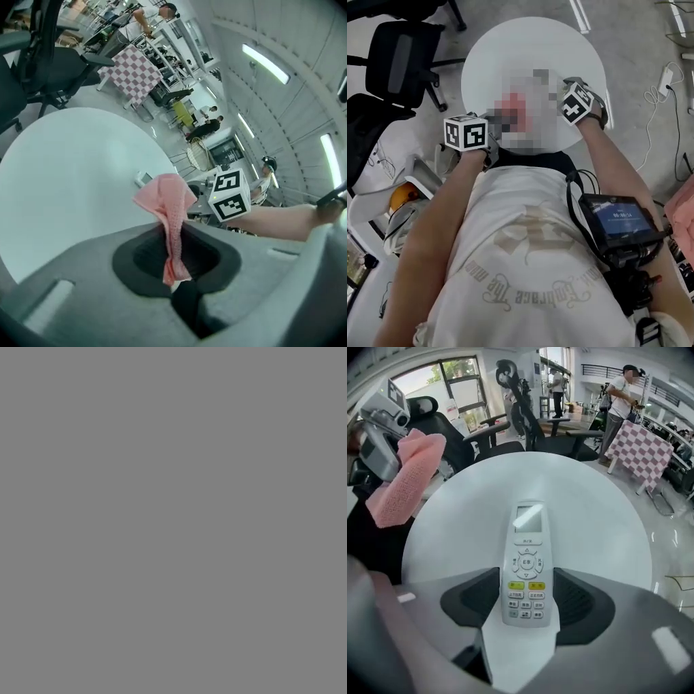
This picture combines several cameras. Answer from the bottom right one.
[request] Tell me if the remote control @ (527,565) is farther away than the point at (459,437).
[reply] no
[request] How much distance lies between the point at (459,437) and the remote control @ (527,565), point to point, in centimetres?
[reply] approximately 107.0 cm
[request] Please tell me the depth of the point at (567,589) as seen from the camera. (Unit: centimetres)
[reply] approximately 6.7 cm
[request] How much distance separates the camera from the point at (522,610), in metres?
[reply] approximately 0.075 m
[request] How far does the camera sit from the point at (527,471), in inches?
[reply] approximately 8.6 in
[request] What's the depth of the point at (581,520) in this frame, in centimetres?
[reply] approximately 14.1 cm
